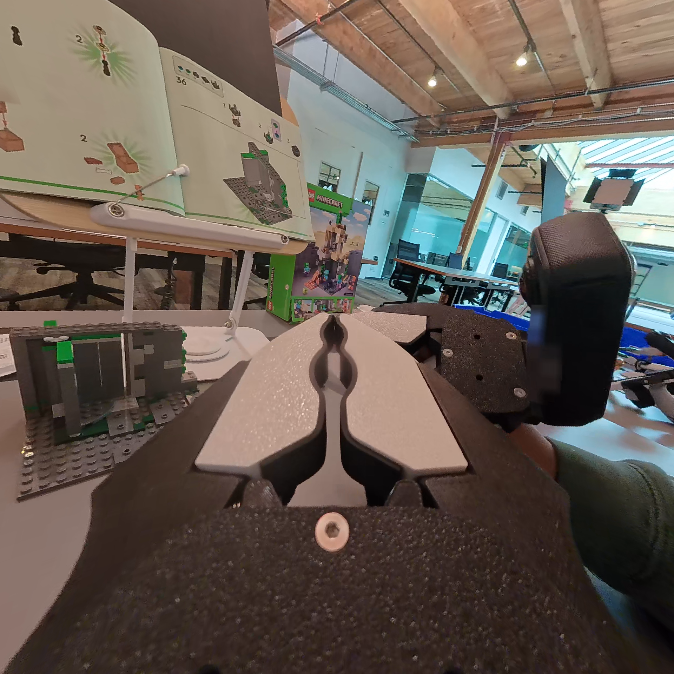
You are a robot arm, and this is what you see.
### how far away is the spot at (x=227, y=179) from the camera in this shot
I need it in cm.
33.8 cm

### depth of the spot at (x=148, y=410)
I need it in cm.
26.7 cm

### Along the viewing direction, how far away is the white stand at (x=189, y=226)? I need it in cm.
29.6 cm

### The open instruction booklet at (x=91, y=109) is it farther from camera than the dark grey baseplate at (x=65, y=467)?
yes

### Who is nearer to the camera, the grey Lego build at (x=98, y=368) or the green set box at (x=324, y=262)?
the grey Lego build

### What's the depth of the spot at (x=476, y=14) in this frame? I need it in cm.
315.9 cm

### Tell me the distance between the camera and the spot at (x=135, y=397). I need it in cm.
27.5 cm

